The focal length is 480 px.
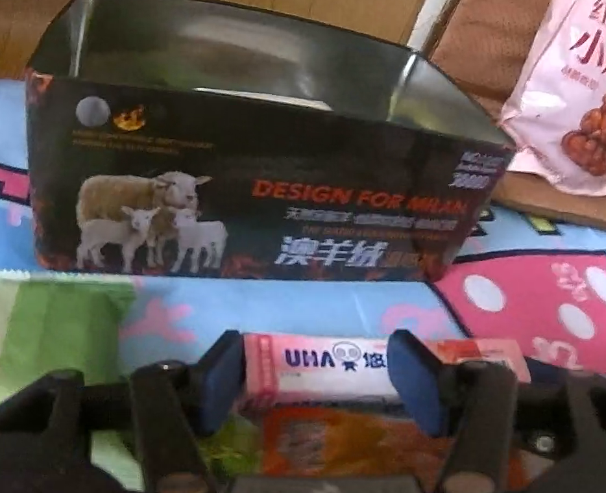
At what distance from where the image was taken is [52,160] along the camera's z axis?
0.145 m

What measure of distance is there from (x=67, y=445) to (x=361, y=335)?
0.148m

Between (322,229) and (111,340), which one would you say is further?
(322,229)

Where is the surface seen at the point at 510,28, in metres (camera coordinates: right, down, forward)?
(0.177, -0.186, 0.358)

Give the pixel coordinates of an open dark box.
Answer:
[248, 199]

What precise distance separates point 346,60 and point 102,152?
175 millimetres

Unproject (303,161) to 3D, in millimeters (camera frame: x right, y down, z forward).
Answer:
(0, -30, 171)

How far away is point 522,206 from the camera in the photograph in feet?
1.087

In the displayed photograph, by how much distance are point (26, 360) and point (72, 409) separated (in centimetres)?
4.5

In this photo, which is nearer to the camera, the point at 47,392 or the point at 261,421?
the point at 47,392

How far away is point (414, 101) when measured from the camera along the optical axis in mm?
273

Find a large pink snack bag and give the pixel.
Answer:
[605, 62]

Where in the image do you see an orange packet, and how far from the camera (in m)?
(352, 439), 0.139 m

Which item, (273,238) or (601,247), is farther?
(601,247)

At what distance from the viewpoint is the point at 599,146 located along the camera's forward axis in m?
0.355

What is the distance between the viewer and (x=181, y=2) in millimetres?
227

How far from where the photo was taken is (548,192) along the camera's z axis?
1.185 feet

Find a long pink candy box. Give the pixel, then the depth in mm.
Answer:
(333, 364), 149 mm

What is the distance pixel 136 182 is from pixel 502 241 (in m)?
0.232

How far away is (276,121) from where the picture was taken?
15.8 cm

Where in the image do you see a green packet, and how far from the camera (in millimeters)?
[47, 328], 126 millimeters

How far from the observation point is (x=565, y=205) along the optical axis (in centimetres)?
35.1
